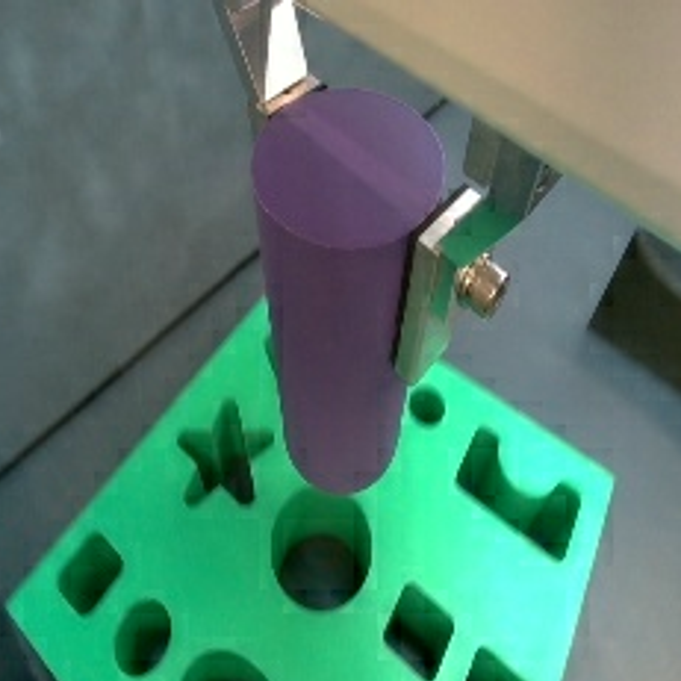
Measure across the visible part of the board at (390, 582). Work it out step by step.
Real size ≈ 24.9 cm
Endpoints: (92, 502), (573, 632)
Apparent size = √((573 - 92)² + (632 - 502)²) = 498 px
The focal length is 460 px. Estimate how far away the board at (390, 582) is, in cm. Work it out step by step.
Depth = focal length · real size / apparent size = 460 · 24.9 / 498 = 23.0 cm
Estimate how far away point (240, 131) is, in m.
0.397
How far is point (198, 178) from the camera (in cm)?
37.8
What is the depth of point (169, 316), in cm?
37.0
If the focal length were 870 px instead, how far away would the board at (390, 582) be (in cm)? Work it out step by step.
Depth = focal length · real size / apparent size = 870 · 24.9 / 498 = 43.5 cm
